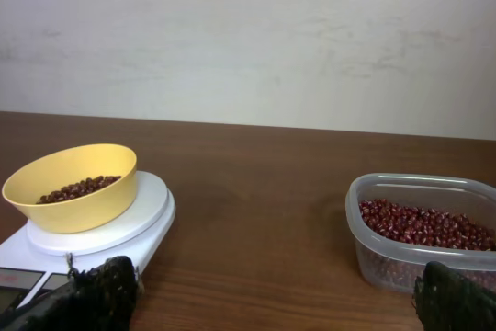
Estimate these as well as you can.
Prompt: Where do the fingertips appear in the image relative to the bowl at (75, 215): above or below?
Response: Below.

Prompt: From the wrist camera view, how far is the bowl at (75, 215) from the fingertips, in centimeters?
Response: 26 centimeters.

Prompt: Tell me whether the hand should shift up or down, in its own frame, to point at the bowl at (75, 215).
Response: Down.

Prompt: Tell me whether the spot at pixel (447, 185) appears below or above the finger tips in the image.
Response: Above.

